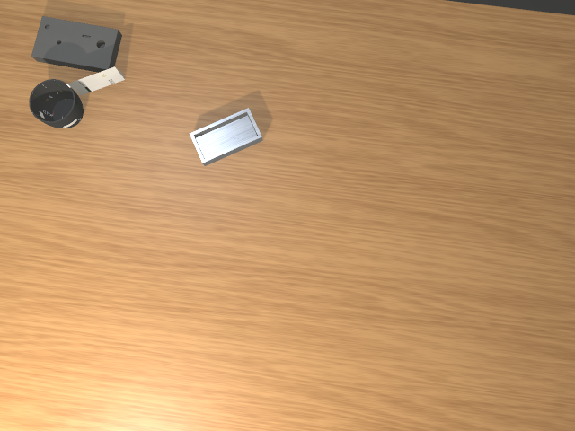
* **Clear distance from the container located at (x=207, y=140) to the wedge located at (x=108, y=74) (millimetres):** 152
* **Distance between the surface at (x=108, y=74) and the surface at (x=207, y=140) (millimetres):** 189
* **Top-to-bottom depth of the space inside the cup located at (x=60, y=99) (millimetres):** 53
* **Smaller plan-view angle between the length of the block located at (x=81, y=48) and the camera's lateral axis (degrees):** 10
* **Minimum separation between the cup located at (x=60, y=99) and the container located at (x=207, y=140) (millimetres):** 175
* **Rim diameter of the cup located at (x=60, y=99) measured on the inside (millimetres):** 66
